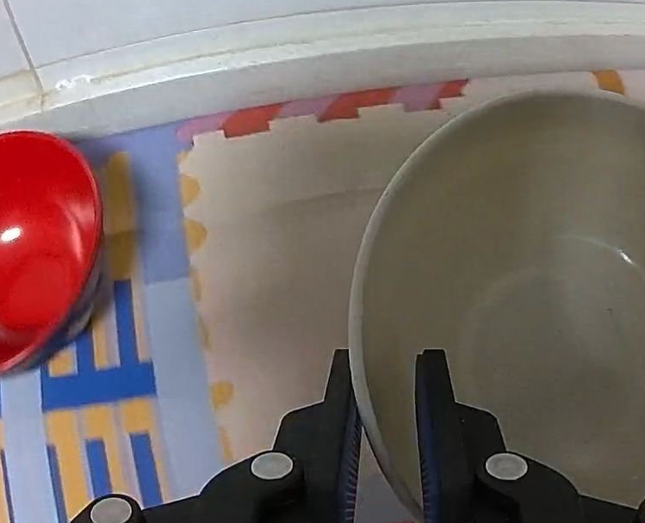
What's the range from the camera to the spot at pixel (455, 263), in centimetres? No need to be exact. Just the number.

14

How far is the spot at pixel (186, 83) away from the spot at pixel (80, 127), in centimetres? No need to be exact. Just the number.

7

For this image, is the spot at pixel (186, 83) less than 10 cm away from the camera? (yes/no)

No.

